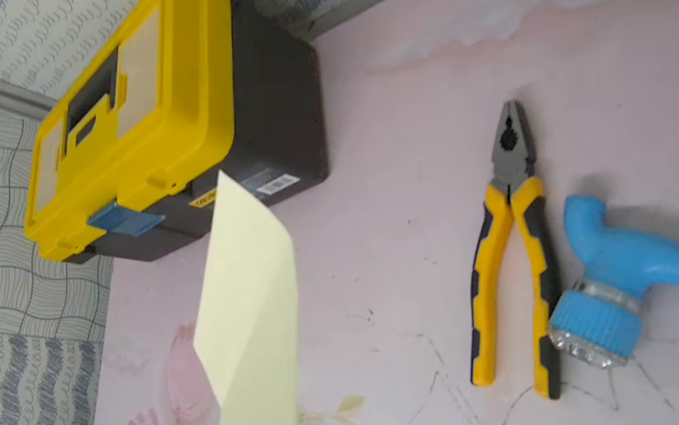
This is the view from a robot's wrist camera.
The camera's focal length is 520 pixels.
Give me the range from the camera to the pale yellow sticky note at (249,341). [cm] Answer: About 11.3 cm
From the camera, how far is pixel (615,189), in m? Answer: About 0.347 m
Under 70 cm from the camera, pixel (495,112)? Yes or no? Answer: Yes
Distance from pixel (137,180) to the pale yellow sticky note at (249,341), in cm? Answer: About 35.2 cm
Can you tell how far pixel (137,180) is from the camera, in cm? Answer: About 42.3 cm
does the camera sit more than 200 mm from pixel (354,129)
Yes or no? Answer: Yes
